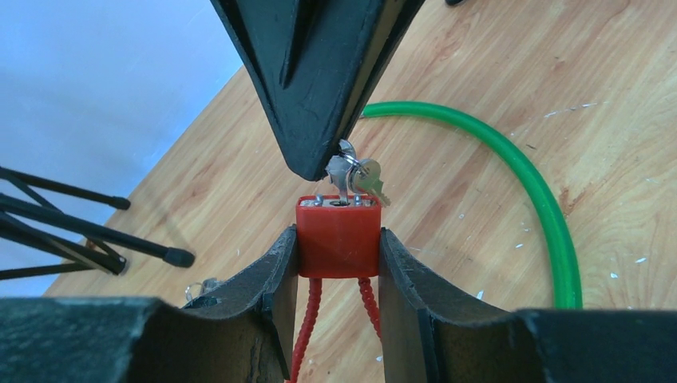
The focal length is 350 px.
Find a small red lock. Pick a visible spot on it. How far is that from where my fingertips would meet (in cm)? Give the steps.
Where the fingertips would meet: pixel (341, 235), depth ≈ 14.9 cm
Small red lock: pixel (337, 229), depth ≈ 13.1 cm
Forward = object depth - fingertip depth = 13.1 - 14.9 = -1.8 cm
Right of the fingertips ≈ -0.1 cm
Down from the fingertips ≈ -0.4 cm
Straight-line distance = sqrt(forward^2 + right^2 + down^2) = sqrt((-1.8)^2 + (-0.1)^2 + (-0.4)^2) = 1.8 cm
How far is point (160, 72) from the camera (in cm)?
50.5
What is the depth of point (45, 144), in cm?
46.2
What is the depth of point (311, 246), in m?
0.133
